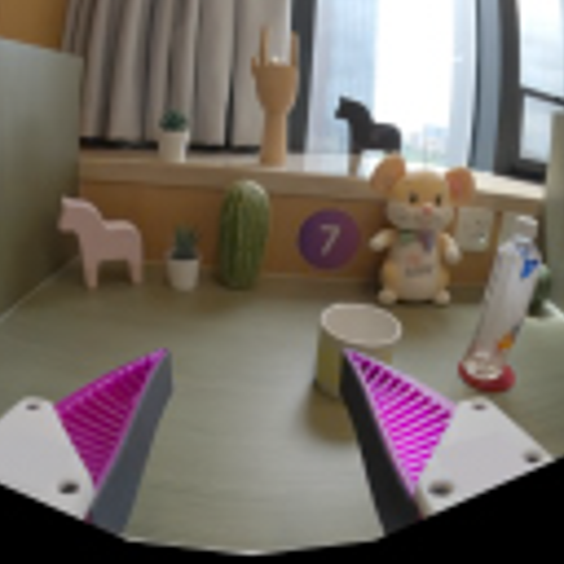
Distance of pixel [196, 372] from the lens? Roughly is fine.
18 in
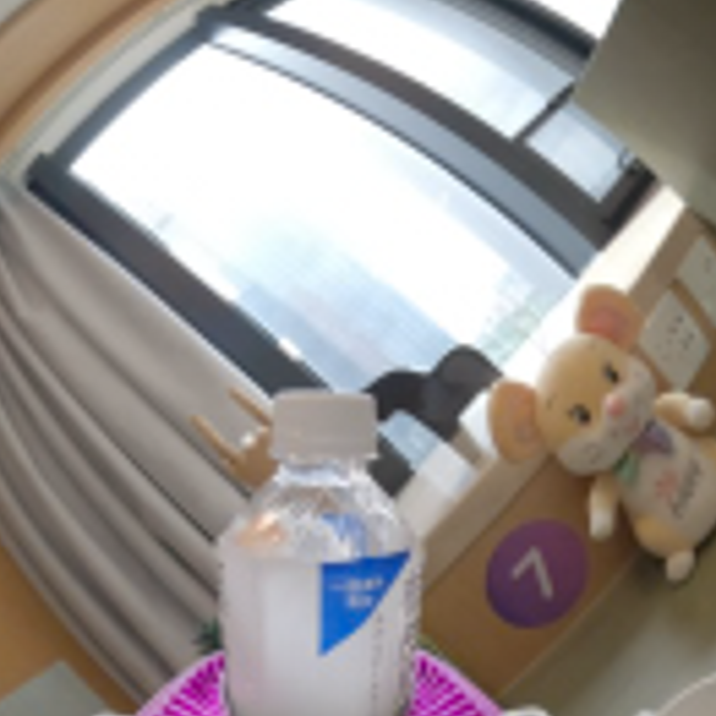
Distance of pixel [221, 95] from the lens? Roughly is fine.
51 in
